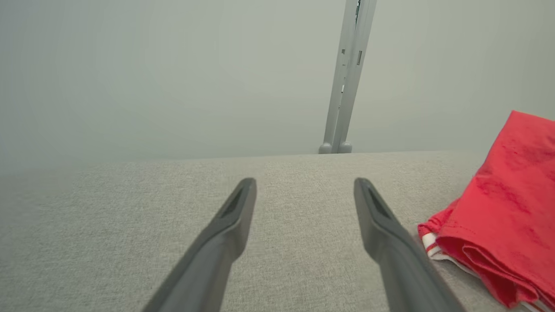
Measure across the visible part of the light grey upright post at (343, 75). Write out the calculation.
Real size ~ 7.5 cm
Edges: (334, 74), (360, 79)
Size in pixels = sqrt((360 - 334)**2 + (79 - 74)**2) = 26 px
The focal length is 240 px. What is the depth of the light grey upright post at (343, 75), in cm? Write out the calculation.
Distance = focal length * real size / size in pixels = 240 * 7.5 / 26 = 69.2 cm
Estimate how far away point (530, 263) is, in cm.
19.7
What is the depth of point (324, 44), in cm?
59.9
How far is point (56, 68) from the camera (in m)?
0.489
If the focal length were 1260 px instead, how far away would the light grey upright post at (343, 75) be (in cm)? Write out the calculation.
Distance = focal length * real size / size in pixels = 1260 * 7.5 / 26 = 363.5 cm
